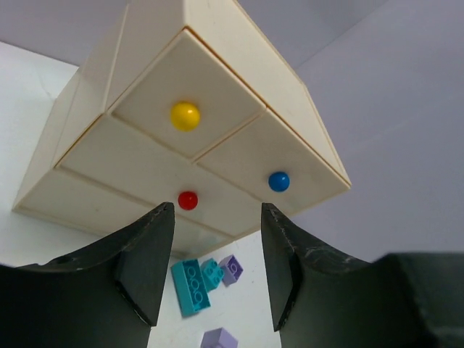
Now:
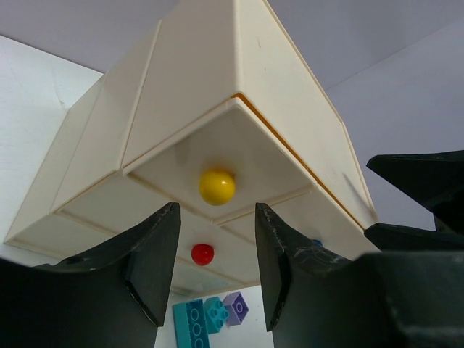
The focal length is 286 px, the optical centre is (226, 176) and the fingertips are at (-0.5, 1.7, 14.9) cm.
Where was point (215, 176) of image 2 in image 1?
[182, 106]
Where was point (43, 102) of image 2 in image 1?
[32, 94]
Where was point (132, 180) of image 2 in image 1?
[116, 119]
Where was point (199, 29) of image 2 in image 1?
out of view
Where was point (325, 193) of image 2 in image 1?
[275, 117]
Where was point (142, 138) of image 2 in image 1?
[120, 85]
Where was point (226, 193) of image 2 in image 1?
[193, 120]
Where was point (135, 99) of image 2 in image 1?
[111, 64]
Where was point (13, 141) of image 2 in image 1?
[9, 127]
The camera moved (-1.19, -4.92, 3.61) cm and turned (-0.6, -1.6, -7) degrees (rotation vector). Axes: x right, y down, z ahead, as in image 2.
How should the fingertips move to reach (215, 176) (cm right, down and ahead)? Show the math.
Match in image 1: (182, 106)
Lens distortion: small
Corrected for the turn = (182, 106) rotated by (0.6, 1.6, 7) degrees = (199, 99)
Parallax in y = 99 - 176 = -77 px
Pixels from centre = 99 - 176 = -77 px
Depth = (focal length * move down - pixels from centre * move ahead) / parallax = (286 * (-4.92) - (-77) * 3.61) / (-77) = (-1407.12 - (-277.97)) / (-77) = -1129.15 / (-77) = 14.7 cm
Right of the camera = (x - centre x) * depth / focal length = (215 - 226) * 14.7 / 286 = -0.6 cm
Down from the camera = (y - centre y) * depth / focal length = (176 - 176) * 14.7 / 286 = 0.0 cm
Offset = (right, down, depth) - fingertips = (-0.6, 0.0, 14.7) - (-0.5, 1.7, 14.9) = (-0.1, -1.7, -0.2) cm
Would the fingertips close on that exact spot? maybe
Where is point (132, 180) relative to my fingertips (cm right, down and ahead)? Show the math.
Match in image 1: (116, 119)
Lens distortion: small
Corrected for the turn = (116, 119) rotated by (0.6, 1.6, 7) degrees = (133, 104)
Parallax in y = 104 - 180 = -76 px
Pixels from centre = 104 - 176 = -72 px
Depth = (focal length * move down - pixels from centre * move ahead) / parallax = (286 * (-4.92) - (-72) * 3.61) / (-76) = (-1407.12 - (-259.92)) / (-76) = -1147.2 / (-76) = 15.1 cm
Right of the camera = (x - centre x) * depth / focal length = (132 - 226) * 15.1 / 286 = -5.0 cm
Down from the camera = (y - centre y) * depth / focal length = (180 - 176) * 15.1 / 286 = 0.2 cm
Offset = (right, down, depth) - fingertips = (-5.0, 0.2, 15.1) - (-0.5, 1.7, 14.9) = (-4.5, -1.5, 0.2) cm
Would the fingertips close on that exact spot? maybe
